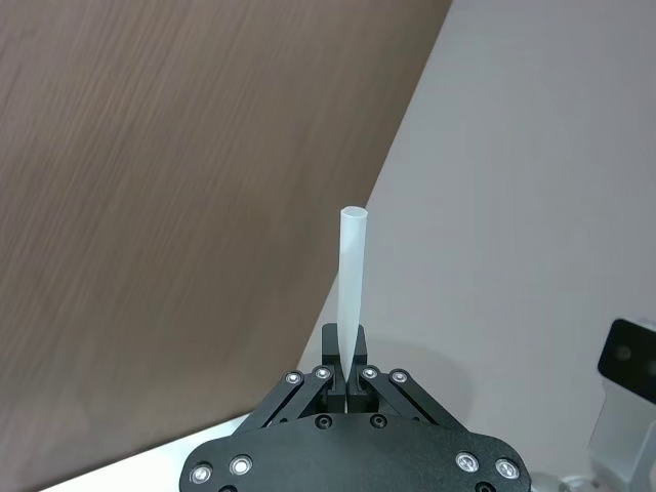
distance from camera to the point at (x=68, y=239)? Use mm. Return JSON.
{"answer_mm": 329}
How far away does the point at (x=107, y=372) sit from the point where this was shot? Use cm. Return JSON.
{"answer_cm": 41.7}
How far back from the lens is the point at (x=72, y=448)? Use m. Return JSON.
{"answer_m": 0.418}
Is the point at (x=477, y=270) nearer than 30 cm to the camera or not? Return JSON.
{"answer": false}
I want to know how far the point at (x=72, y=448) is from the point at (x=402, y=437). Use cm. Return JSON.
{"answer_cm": 44.4}
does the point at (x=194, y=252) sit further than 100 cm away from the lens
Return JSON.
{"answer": false}
